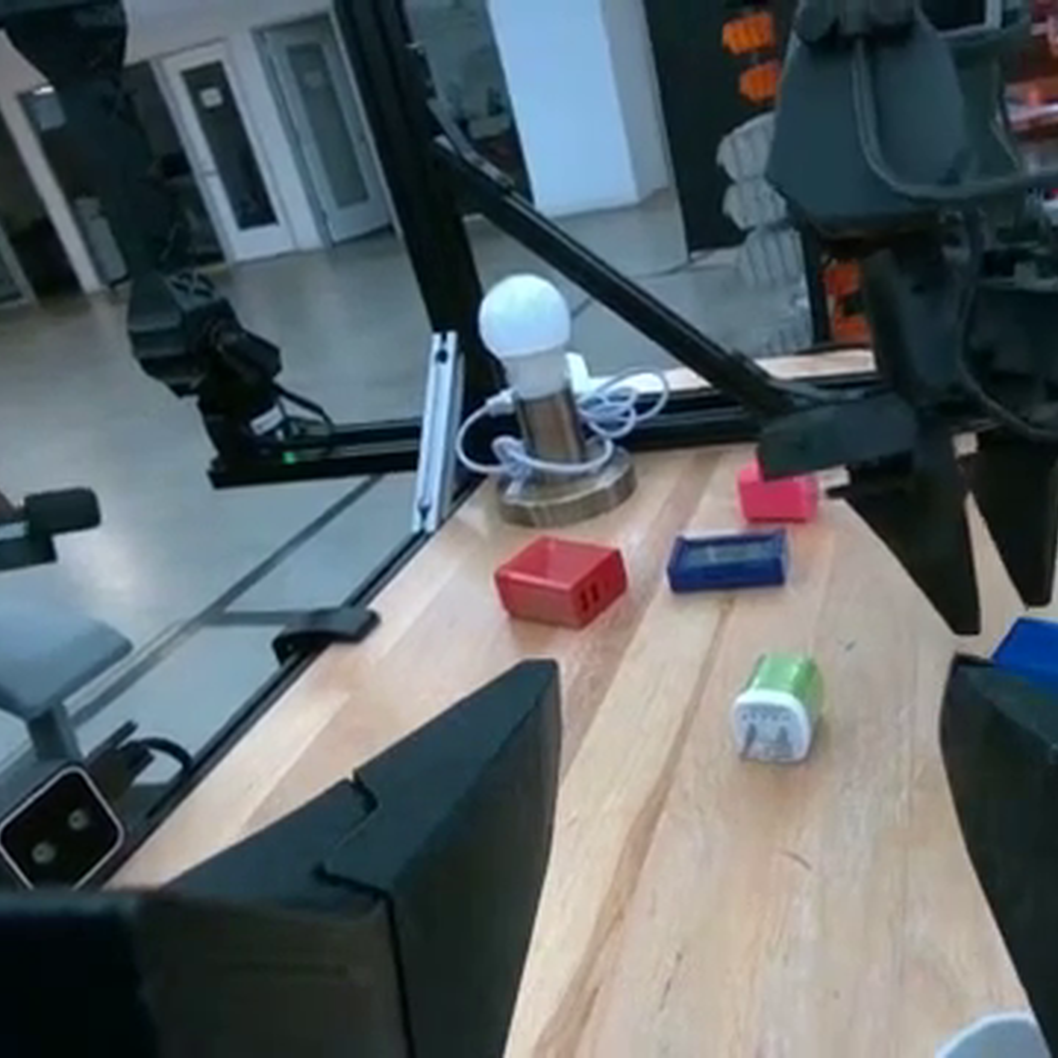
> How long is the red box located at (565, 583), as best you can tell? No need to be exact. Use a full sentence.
At its longest, the red box located at (565, 583) measures roughly 0.07m.
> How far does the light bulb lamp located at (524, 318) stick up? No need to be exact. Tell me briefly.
The light bulb lamp located at (524, 318) stands 0.14m high.
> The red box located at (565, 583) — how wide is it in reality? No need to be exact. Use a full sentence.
From the image, the width of the red box located at (565, 583) is estimated at 0.05m.
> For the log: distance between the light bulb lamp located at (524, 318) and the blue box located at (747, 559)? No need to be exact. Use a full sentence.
Going straight from the light bulb lamp located at (524, 318) to the blue box located at (747, 559) covers 0.21m.
